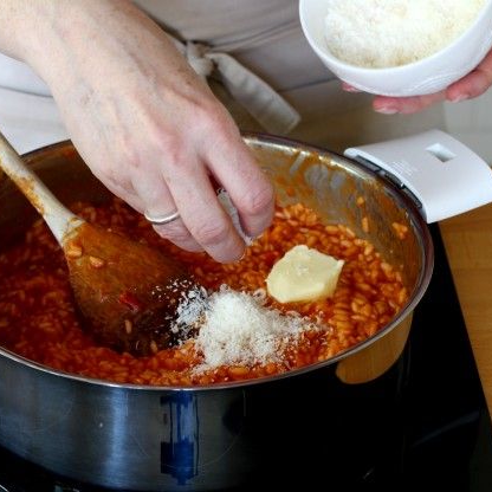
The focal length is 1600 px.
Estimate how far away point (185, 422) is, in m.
0.728
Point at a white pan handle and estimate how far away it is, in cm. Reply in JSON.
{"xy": [433, 172], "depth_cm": 87.2}
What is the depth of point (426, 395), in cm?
83.0
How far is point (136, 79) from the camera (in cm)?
73.2
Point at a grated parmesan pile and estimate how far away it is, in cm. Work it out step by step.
Pixel: (238, 328)
Edges: (176, 319), (318, 329)
Span in pixels = √((318 − 176)² + (329 − 319)²) = 142 px
Real span ≈ 7.3 cm
Distance from the camera = focal length × real span / span in pixels = 1600 × 7.3 / 142 = 82.3 cm
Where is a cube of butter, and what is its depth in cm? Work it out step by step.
Pixel: (303, 276)
Edges: (267, 284), (343, 264)
Span in pixels = √((343 − 267)² + (284 − 264)²) = 79 px
Real span ≈ 4.3 cm
Distance from the camera = focal length × real span / span in pixels = 1600 × 4.3 / 79 = 87.1 cm
